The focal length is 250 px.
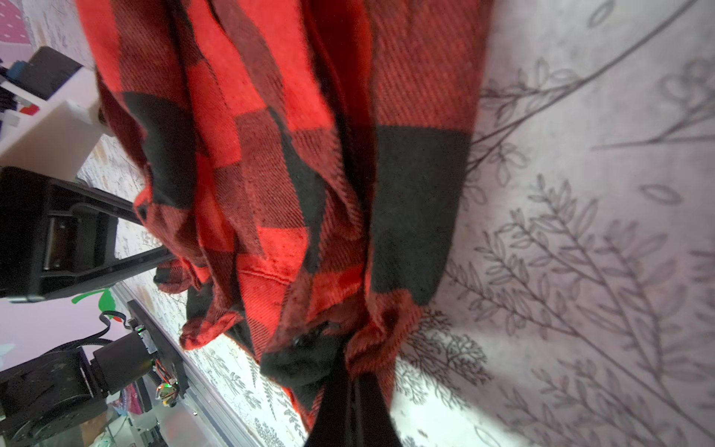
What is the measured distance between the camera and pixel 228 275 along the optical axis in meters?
0.123

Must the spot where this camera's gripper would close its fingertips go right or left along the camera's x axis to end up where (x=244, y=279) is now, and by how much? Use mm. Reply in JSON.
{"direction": "left", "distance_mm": 50}

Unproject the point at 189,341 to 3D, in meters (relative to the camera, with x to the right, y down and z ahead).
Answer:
(-0.103, 0.073, 0.158)

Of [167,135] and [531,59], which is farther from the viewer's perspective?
[167,135]

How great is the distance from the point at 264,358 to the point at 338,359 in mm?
30

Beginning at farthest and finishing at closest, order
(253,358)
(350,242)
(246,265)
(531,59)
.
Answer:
(253,358)
(246,265)
(350,242)
(531,59)

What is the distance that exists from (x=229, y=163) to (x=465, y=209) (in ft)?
0.299

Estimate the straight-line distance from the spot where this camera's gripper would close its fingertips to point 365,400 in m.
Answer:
0.028

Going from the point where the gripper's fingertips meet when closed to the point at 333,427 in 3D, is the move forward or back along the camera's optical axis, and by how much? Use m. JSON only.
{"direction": "back", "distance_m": 0.035}

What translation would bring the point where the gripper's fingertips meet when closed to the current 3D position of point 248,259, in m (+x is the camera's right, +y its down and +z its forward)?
(-0.048, -0.032, 0.024)

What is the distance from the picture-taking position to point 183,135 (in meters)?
0.103

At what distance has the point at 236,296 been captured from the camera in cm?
12.6

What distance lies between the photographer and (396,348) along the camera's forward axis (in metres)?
0.080

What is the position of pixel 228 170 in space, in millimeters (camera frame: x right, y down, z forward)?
(-53, -19, 106)

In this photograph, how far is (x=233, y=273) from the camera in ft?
0.406

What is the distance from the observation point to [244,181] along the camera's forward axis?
98 millimetres

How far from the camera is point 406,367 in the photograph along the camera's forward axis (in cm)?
9.9

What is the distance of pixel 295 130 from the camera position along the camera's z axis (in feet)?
0.223

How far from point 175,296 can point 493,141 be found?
33.1 centimetres

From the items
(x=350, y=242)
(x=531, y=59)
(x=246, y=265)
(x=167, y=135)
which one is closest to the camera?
(x=531, y=59)

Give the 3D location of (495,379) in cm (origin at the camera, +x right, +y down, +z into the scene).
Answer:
(4.4, 4.7, 7.8)

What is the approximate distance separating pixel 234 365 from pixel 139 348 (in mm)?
246

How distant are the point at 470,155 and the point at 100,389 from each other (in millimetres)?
489

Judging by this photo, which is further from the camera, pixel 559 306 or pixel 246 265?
pixel 246 265

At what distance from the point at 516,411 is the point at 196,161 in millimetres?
146

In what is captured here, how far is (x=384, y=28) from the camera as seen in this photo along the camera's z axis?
0.055 metres

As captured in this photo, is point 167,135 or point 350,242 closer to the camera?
point 350,242
